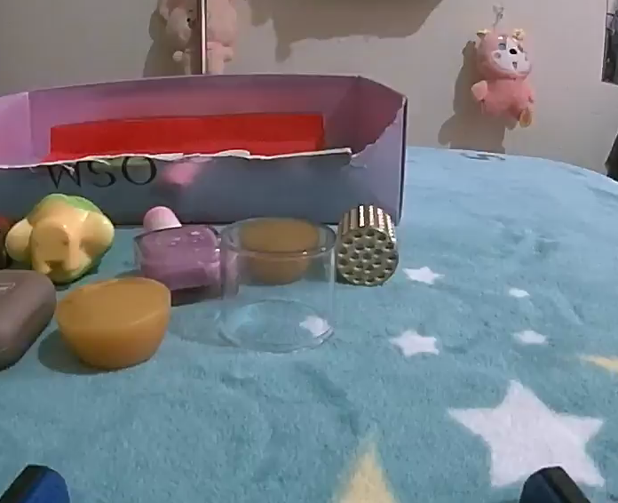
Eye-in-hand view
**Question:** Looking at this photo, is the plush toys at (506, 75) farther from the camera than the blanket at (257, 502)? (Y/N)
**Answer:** Y.

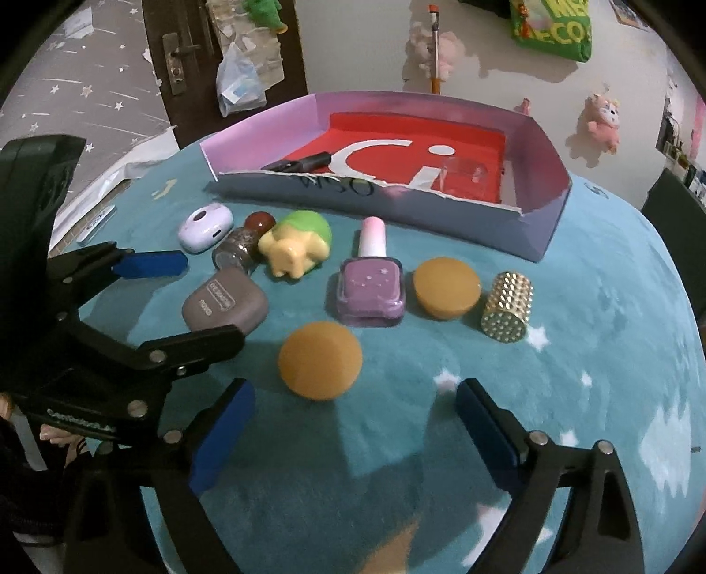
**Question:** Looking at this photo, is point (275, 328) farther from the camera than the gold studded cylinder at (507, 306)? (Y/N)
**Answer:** Y.

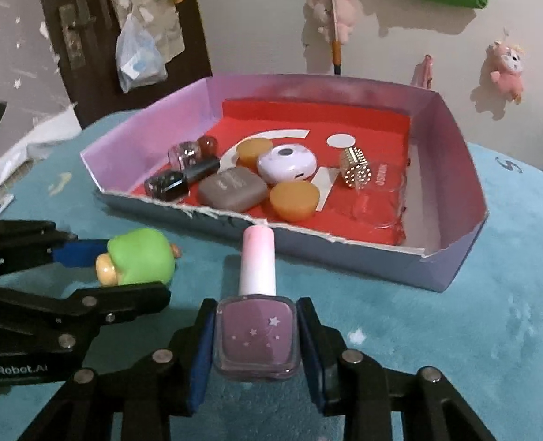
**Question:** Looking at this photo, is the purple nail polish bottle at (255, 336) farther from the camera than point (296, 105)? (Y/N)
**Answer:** N.

